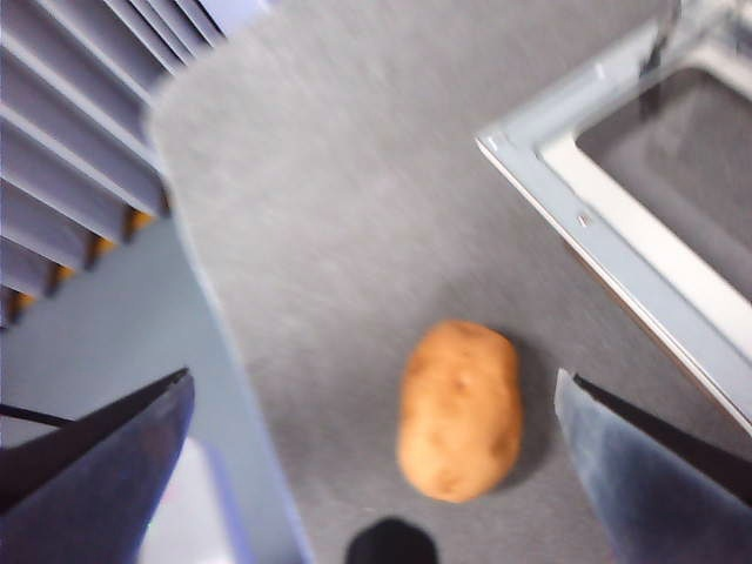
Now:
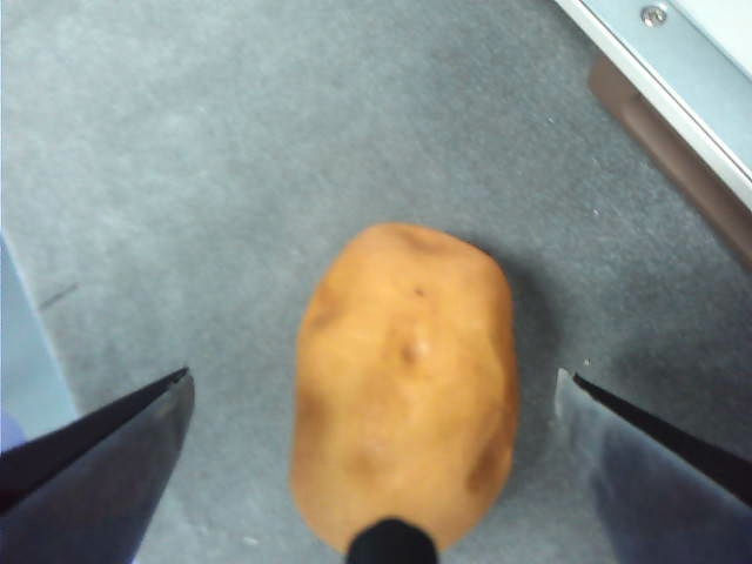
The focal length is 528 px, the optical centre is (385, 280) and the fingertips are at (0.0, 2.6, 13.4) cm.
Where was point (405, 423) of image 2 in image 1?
[458, 418]
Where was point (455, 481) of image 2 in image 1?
[484, 449]
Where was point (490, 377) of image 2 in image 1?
[503, 397]
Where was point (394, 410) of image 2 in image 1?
[452, 412]
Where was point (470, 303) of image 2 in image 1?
[492, 360]
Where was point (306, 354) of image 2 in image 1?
[406, 387]
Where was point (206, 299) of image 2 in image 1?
[344, 366]
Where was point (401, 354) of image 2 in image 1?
[456, 384]
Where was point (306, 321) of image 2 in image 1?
[405, 372]
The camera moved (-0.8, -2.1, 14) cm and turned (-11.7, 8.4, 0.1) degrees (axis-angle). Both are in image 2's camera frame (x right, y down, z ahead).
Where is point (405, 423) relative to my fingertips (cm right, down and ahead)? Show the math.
Match in image 1: (458, 418)
Lens distortion: small
With the camera's turn undone = (458, 418) rotated by (11.7, -8.4, -0.1) degrees = (379, 306)
Disparity in y = 306 - 423 = -117 px
Pixels from centre = 306 - 280 = 26 px
Depth = (focal length * move down - pixels from centre * move ahead) / disparity = (528 * (-2.1) - 26 * 14) / (-117) = (-1108.8 - 364) / (-117) = -1472.8 / (-117) = 12.6 cm
Right of the camera = (x - centre x) * depth / focal length = (405 - 385) * 12.6 / 528 = 0.5 cm
Down from the camera = (y - centre y) * depth / focal length = (423 - 280) * 12.6 / 528 = 3.4 cm
Offset = (right, down, depth) - fingertips = (0.5, 3.4, 12.6) - (0.0, 2.6, 13.4) = (0.5, 0.8, -0.8) cm
Is that point where the fingertips would close? yes
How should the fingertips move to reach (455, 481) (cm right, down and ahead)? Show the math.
Match in image 1: (484, 449)
Lens distortion: small
With the camera's turn undone = (484, 449) rotated by (11.7, -8.4, -0.1) degrees = (403, 334)
Disparity in y = 334 - 481 = -147 px
Pixels from centre = 334 - 280 = 54 px
Depth = (focal length * move down - pixels from centre * move ahead) / disparity = (528 * (-2.1) - 54 * 14) / (-147) = (-1108.8 - 756) / (-147) = -1864.8 / (-147) = 12.7 cm
Right of the camera = (x - centre x) * depth / focal length = (455 - 385) * 12.7 / 528 = 1.7 cm
Down from the camera = (y - centre y) * depth / focal length = (481 - 280) * 12.7 / 528 = 4.8 cm
Offset = (right, down, depth) - fingertips = (1.7, 4.8, 12.7) - (0.0, 2.6, 13.4) = (1.7, 2.2, -0.7) cm
Is that point where the fingertips would close? maybe
